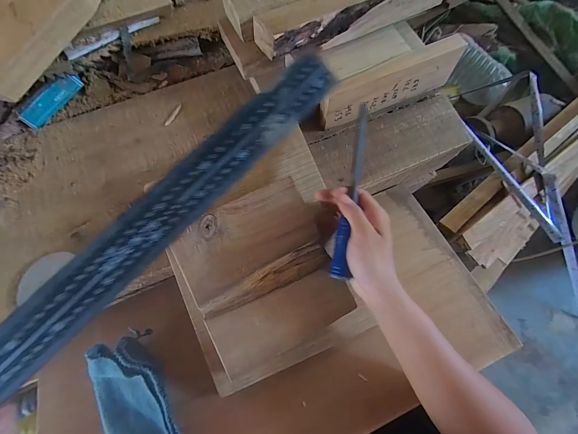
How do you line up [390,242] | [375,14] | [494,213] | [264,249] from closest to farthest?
1. [390,242]
2. [264,249]
3. [375,14]
4. [494,213]

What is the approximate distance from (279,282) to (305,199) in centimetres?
12.4

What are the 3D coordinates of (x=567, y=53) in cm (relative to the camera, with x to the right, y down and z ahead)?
(119.8, -70.6, 116.4)

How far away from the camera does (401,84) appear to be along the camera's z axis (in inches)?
16.46

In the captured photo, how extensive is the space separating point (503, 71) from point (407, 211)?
105.9 centimetres

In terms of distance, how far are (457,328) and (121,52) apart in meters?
0.685

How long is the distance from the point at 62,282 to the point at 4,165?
1.218ft

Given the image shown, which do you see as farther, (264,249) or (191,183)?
(264,249)

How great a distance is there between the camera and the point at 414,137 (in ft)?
1.438

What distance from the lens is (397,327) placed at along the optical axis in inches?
11.64

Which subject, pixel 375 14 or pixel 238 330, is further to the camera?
pixel 375 14

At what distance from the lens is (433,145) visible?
1.425 feet

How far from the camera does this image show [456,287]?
41.1 cm

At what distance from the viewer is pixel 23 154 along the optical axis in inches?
16.90

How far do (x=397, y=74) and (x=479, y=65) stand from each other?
3.441 feet

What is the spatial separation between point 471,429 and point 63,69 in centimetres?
72.6

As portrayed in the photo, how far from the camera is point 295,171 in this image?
1.290 ft

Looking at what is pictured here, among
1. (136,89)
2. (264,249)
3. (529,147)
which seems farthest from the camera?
(529,147)

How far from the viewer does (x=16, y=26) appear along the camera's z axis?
36.7 cm

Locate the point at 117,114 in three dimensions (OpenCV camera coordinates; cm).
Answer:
(-29.3, -17.4, 46.0)

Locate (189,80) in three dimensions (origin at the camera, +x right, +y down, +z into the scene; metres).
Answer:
(-0.179, -0.245, 0.486)

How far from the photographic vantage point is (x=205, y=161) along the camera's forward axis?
23.1 centimetres
